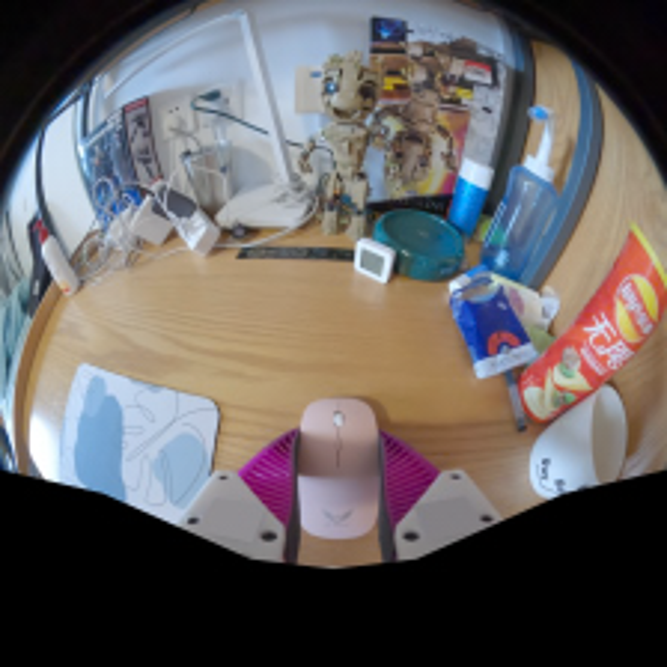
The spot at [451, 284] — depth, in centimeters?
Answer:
28.3cm.
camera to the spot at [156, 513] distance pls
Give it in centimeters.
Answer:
14.3cm.
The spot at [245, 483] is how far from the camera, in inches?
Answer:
3.6in.
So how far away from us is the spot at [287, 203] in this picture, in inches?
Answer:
14.3in.
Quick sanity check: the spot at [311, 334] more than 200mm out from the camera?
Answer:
Yes.
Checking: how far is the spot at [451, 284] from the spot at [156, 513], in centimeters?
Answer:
39.6cm.
